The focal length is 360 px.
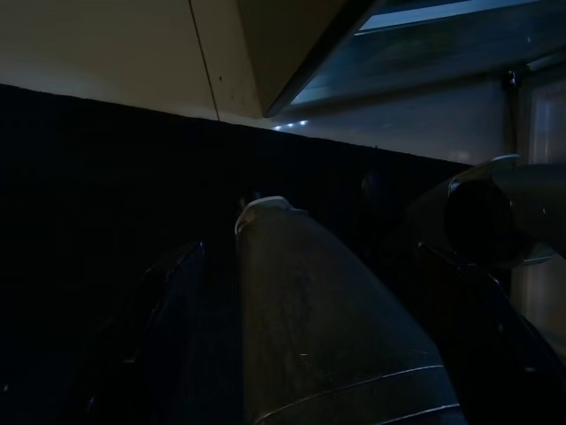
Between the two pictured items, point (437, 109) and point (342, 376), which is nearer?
point (342, 376)

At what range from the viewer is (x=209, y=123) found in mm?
612

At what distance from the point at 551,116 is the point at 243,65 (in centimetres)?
66.5

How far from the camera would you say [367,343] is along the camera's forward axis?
11.7cm

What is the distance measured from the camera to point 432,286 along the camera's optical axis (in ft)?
0.332

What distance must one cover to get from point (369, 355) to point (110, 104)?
1.946 feet

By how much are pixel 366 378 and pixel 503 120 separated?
918mm

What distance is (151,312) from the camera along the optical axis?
2.94 inches

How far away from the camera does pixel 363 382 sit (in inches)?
4.09

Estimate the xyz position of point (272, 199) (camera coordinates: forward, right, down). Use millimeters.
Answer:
(374, -10, -14)

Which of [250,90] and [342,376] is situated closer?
[342,376]

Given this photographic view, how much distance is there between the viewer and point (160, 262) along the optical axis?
0.296ft

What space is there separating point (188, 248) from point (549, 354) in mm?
86

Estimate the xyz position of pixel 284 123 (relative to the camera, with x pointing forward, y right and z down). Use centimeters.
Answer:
(65.8, 0.4, -16.5)

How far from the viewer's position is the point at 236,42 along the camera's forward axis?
24.39 inches

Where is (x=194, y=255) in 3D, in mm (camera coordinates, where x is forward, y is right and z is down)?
(103, -26, 12)

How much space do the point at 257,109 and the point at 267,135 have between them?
50mm

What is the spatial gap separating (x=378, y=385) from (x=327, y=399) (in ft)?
0.051

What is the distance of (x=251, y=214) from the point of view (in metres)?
0.287

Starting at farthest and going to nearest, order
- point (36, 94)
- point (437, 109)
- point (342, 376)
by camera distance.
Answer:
1. point (437, 109)
2. point (36, 94)
3. point (342, 376)

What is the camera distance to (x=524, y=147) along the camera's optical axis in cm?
80.5

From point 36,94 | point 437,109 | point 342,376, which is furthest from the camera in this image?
point 437,109

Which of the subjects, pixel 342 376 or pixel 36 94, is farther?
pixel 36 94
